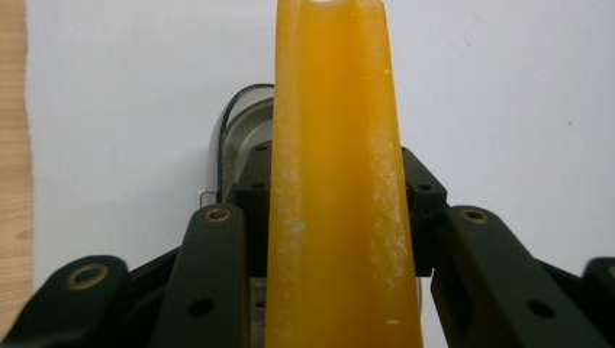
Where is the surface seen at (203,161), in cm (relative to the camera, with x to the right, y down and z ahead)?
(-5.7, -0.6, 17.4)

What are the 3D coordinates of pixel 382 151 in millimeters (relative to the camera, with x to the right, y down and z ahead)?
(19, -5, 78)

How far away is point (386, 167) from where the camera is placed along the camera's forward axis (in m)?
0.077

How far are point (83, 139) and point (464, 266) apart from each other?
18.3 centimetres

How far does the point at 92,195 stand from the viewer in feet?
0.517

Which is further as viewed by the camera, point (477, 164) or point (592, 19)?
point (592, 19)

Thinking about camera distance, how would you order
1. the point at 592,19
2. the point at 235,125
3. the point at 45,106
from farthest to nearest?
the point at 592,19
the point at 45,106
the point at 235,125

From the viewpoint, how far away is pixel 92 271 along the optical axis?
61mm

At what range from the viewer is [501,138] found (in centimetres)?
22.4

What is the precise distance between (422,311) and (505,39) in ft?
0.727

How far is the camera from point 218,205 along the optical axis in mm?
80

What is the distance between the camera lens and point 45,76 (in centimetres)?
16.8

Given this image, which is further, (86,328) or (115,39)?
(115,39)

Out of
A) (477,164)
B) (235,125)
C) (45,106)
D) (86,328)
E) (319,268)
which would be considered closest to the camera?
(86,328)

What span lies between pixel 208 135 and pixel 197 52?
0.054 m

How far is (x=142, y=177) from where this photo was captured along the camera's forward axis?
0.165 metres

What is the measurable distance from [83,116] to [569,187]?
318 millimetres

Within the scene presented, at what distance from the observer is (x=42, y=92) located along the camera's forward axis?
0.166m

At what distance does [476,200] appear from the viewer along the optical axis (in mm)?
206

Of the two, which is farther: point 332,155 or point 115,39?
point 115,39

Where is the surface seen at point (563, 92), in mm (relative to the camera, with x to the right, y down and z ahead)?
(208, -66, 251)

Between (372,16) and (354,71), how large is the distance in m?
0.019

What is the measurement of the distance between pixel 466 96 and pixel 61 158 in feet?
0.838
